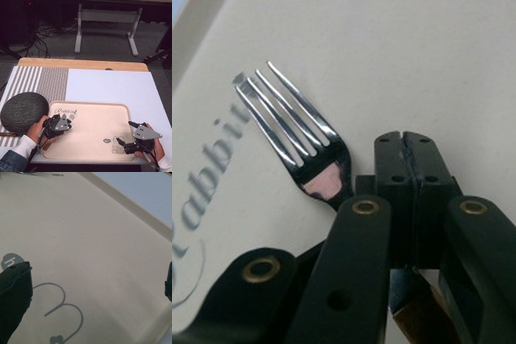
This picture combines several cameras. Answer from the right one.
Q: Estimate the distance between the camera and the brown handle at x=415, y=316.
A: About 0.080 m.
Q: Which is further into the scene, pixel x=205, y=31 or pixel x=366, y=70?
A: Pixel x=205, y=31.
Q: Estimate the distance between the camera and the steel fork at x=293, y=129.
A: About 0.133 m.
